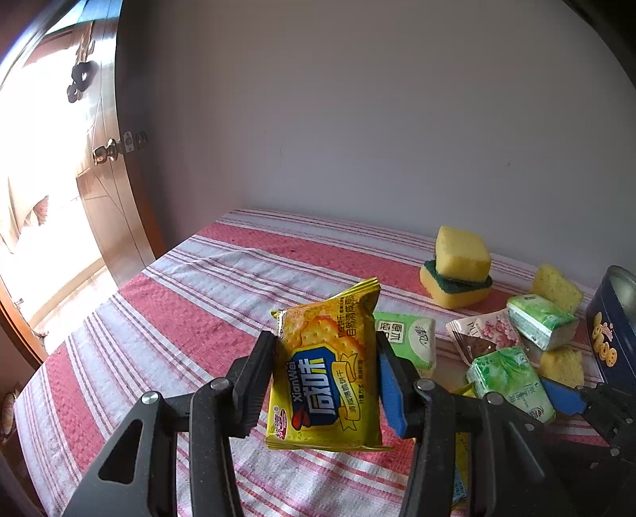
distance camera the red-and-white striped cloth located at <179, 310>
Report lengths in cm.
Close to 21.6 cm.
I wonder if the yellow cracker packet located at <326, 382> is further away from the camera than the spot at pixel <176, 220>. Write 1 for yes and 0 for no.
0
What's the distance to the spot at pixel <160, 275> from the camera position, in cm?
Roughly 26.9 cm from the viewpoint.
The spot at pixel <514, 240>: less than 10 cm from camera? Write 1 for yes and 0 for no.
0
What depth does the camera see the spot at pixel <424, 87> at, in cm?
It's 21.7 cm away.
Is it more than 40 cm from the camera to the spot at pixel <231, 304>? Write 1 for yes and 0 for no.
0
